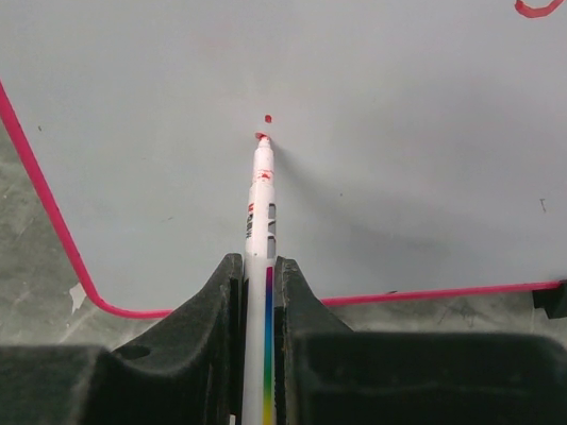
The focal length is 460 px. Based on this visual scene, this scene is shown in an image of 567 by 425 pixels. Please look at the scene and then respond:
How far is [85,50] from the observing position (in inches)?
6.30

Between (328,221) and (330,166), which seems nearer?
(330,166)

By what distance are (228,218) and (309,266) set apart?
0.180 ft

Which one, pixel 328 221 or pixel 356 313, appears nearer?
pixel 328 221

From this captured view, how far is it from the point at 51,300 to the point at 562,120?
290 mm

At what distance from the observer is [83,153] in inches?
7.42

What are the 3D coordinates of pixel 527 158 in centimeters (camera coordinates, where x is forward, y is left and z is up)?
(20.7, -11.0, 2.4)

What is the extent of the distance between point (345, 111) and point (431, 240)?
0.310 feet

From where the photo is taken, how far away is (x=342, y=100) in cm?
18.0

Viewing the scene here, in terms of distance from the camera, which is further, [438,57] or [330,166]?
[330,166]

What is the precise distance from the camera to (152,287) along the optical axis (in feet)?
0.813

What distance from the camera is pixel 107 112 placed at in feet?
0.580

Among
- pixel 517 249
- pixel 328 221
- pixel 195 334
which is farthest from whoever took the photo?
pixel 517 249

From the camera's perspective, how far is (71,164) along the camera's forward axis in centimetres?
19.1

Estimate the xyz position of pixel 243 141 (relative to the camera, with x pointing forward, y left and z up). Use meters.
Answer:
(0.190, 0.017, 0.029)

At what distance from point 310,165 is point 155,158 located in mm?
65

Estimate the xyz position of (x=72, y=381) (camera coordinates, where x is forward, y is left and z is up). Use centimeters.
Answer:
(4.0, 1.9, -1.5)

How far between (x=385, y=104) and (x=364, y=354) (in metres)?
0.162

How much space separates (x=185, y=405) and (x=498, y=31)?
6.42 inches

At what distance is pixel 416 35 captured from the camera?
16.5 centimetres

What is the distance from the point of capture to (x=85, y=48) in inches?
6.29

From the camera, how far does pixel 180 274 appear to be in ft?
0.795

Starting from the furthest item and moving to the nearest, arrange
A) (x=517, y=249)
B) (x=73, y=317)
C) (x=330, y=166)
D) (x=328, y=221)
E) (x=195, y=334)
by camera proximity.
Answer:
(x=73, y=317) → (x=517, y=249) → (x=328, y=221) → (x=330, y=166) → (x=195, y=334)
